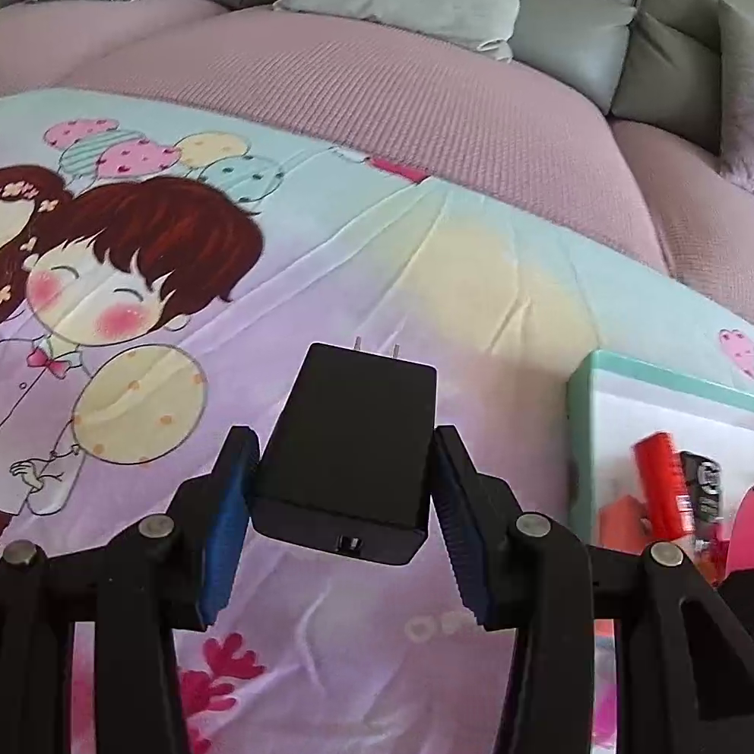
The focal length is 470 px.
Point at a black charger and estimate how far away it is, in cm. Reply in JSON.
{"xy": [342, 477], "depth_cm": 10.4}
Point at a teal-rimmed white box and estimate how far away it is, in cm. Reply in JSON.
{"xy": [621, 398], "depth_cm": 23.3}
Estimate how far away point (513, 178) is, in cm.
40.3
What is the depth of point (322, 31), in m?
0.59
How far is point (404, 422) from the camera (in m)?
0.12
